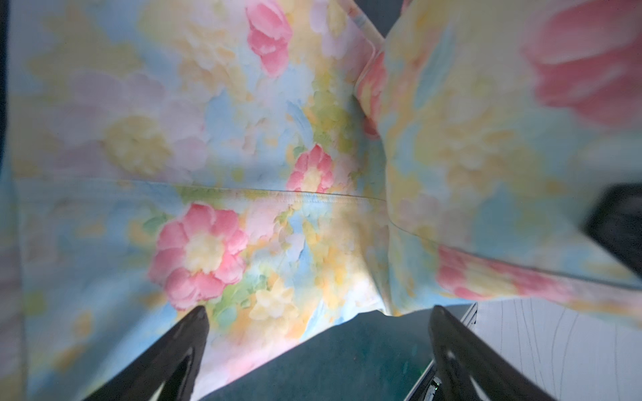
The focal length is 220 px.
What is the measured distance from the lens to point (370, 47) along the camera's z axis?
176mm

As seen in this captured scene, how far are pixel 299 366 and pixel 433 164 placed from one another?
6.80 inches

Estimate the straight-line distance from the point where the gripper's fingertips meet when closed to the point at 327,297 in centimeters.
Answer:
6.3

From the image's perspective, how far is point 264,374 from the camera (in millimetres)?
157

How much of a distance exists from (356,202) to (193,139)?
4.88 inches

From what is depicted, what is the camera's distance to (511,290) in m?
0.090

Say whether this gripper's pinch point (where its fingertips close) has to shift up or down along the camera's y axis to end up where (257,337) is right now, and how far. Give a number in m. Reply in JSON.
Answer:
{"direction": "down", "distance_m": 0.024}

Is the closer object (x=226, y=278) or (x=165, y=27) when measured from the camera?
(x=165, y=27)

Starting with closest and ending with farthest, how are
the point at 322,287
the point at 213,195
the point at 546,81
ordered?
the point at 546,81 < the point at 213,195 < the point at 322,287

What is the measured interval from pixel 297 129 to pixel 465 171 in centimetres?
9.3

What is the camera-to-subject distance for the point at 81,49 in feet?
0.258

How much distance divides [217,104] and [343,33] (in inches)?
4.07

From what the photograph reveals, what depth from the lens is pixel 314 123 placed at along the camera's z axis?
5.88 inches

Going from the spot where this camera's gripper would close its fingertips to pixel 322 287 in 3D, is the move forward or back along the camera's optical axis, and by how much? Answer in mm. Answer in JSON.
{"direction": "forward", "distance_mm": 59}

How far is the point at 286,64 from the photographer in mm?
131

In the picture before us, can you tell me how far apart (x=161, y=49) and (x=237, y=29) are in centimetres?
3.7

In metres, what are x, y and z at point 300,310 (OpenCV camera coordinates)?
(-0.011, 0.069, 0.142)

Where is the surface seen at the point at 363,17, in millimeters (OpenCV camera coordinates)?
(34, -124, 167)

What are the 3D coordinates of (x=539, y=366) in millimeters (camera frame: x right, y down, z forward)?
(503, 367, 510)

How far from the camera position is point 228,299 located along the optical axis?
0.385 feet

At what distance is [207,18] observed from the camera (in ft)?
0.334

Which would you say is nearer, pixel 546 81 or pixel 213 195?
pixel 546 81

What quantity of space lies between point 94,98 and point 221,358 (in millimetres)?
121

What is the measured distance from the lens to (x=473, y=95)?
0.299 ft

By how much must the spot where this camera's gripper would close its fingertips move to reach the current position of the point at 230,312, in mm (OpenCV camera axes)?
(-46, 8, 23)

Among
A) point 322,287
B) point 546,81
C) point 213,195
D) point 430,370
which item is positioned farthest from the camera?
point 430,370
